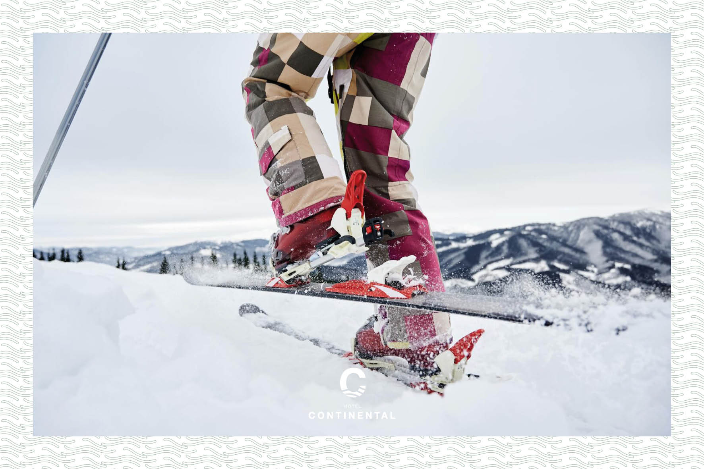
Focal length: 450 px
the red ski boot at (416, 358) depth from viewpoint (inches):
41
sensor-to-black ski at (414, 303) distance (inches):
36
